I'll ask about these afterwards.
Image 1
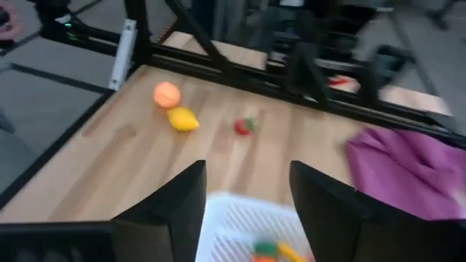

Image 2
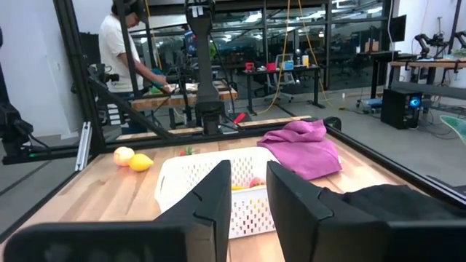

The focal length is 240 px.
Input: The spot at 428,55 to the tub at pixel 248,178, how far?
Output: 395.4cm
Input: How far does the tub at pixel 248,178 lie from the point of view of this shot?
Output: 47.2cm
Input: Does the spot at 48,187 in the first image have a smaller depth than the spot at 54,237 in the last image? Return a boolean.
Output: false
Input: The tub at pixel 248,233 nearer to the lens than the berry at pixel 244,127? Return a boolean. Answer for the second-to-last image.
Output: true
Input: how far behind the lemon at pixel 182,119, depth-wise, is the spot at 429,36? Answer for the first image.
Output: 271.5cm
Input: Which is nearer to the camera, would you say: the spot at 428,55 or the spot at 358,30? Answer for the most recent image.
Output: the spot at 428,55
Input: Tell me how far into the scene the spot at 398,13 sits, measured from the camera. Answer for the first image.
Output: 359.0cm
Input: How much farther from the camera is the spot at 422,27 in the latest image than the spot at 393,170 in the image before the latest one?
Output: 304.1cm
